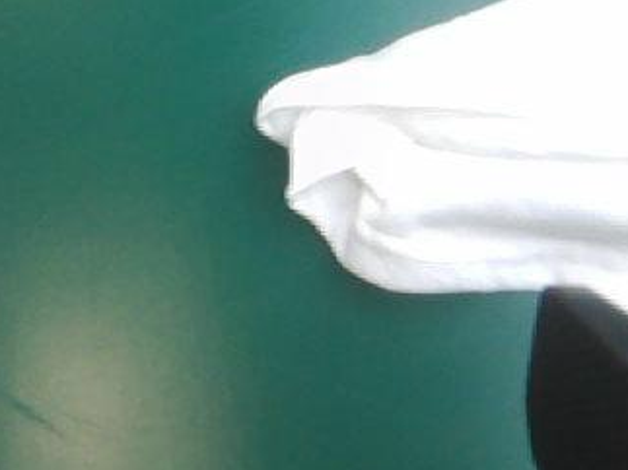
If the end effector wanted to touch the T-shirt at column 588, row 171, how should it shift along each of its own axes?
10.6 cm right, then 4.9 cm down, then 15.7 cm forward
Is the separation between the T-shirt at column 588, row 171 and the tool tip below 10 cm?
no
